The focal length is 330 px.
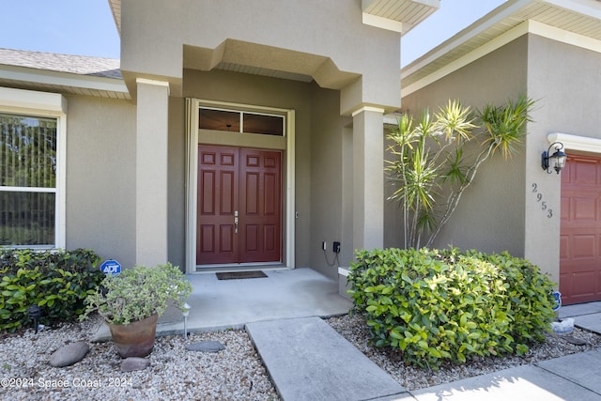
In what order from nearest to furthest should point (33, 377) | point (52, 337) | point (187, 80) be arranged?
point (33, 377) < point (52, 337) < point (187, 80)

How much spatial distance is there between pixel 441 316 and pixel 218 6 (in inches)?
150

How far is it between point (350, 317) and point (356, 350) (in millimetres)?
847

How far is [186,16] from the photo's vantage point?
11.4 feet

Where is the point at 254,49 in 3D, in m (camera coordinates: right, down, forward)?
(-0.54, -1.77, 3.83)

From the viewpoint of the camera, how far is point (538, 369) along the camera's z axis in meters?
2.84

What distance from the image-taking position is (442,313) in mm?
2750

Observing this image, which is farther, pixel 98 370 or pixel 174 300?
pixel 174 300

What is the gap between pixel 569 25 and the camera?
409 cm

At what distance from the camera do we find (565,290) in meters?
4.45

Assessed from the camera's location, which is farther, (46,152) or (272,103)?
(272,103)

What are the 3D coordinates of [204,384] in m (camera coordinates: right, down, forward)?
(-0.75, 1.43, 2.54)

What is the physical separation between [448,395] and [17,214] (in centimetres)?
524

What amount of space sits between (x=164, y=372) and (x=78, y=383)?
2.02ft

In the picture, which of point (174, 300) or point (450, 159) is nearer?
point (174, 300)

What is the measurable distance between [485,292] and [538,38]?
10.6 ft

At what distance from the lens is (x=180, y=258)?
5730 mm

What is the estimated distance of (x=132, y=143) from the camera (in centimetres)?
461

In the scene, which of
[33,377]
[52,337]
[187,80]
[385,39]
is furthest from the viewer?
[187,80]

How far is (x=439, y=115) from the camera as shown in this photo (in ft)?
15.2

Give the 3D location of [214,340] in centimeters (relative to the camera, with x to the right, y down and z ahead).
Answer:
(-86, 140, 328)

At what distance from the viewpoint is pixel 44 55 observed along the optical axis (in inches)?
202

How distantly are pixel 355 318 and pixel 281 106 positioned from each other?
4.31 m
